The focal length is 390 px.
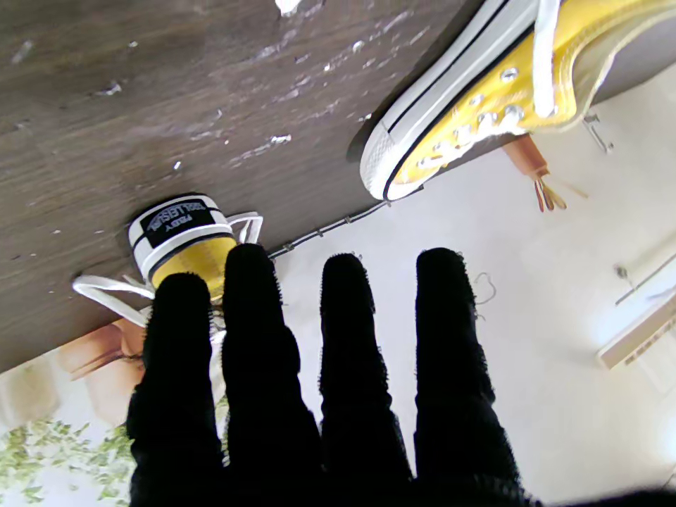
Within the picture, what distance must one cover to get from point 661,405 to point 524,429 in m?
0.211

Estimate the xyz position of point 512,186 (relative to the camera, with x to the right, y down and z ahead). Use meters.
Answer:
(0.273, -0.106, 0.616)

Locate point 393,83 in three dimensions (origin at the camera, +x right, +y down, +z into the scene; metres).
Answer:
(0.035, -0.108, 0.248)

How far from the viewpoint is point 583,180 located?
2.068 feet

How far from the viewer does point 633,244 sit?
0.605m

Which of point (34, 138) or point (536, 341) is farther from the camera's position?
point (536, 341)

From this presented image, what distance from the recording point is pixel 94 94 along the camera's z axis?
0.132 metres

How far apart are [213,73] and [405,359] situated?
0.444 metres

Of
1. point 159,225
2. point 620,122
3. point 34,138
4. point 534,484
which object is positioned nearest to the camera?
point 34,138

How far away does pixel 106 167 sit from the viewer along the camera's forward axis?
17.5 centimetres

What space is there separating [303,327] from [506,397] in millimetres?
284

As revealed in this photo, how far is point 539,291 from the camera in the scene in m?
0.565

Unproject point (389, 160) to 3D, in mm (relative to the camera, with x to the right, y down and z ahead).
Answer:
(37, -67, 281)

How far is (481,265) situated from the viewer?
57.1 cm

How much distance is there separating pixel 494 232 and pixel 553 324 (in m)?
0.153

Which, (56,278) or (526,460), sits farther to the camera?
(526,460)

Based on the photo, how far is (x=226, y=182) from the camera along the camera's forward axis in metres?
0.260

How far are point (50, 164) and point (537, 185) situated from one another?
25.20 inches

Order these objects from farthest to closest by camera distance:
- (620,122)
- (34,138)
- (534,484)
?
(620,122), (534,484), (34,138)

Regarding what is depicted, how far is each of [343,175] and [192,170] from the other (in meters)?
0.184

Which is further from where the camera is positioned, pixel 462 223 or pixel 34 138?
pixel 462 223

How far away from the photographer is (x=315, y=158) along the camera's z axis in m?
0.299

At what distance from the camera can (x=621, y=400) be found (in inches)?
20.88
